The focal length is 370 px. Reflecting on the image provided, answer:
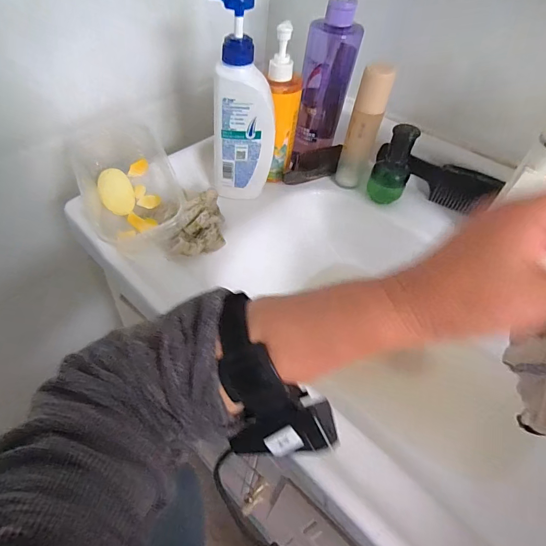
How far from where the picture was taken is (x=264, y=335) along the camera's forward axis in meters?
0.232

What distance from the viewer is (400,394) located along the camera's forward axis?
48.5 cm

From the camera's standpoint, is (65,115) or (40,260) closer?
(65,115)

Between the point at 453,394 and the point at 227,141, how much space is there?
0.412 meters

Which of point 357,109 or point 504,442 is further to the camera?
point 357,109

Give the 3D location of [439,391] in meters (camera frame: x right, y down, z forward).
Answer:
(0.194, 0.140, 0.478)

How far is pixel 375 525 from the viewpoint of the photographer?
0.285 meters

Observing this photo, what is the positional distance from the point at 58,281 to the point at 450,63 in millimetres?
676

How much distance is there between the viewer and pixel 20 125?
1.390 ft

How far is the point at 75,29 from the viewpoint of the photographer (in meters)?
0.405

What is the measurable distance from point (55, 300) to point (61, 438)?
497 mm

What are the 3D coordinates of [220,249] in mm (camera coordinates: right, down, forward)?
(-73, -33, 475)

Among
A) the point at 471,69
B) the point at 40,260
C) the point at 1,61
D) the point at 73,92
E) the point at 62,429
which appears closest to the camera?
the point at 62,429

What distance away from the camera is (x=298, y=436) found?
245 millimetres

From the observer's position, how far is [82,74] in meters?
0.439

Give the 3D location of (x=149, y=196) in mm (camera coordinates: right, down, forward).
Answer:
(-161, -100, 451)

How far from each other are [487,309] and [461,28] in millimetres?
448

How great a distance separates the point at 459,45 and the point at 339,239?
0.288m

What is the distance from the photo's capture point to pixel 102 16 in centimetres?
42.2

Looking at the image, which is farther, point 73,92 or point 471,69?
point 471,69

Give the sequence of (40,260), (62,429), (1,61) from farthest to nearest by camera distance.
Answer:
1. (40,260)
2. (1,61)
3. (62,429)

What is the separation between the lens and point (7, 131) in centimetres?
41.7

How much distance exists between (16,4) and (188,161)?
262 millimetres
